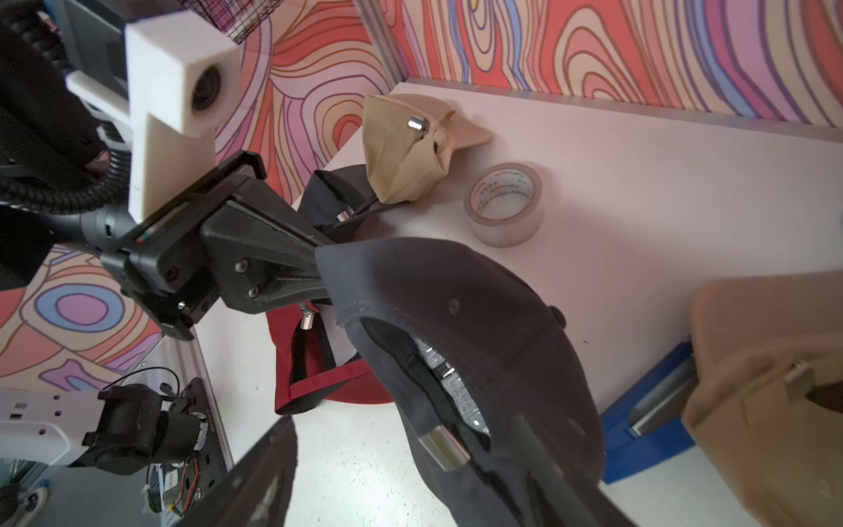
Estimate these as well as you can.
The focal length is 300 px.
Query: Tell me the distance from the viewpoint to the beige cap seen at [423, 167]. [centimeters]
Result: From where the picture was taken, the beige cap seen at [423, 167] is about 40.4 cm away.
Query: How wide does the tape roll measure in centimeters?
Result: The real width of the tape roll is roughly 9.7 cm.
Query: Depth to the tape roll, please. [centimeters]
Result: Measured from the camera, the tape roll is 43.4 cm away.
